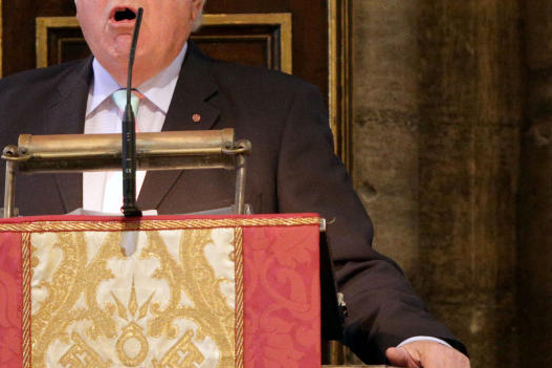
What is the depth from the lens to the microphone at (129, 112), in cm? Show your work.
Edge pixels: (136, 12), (135, 218)
Physical size parallel to the image plane ≈ 32.2 cm
Size in the image = √((136 - 135)² + (218 - 12)²) = 206 px
Focal length ≈ 4300 px
Distance = focal length · physical size / size in the image = 4300 · 32.2 / 206 = 672.1 cm
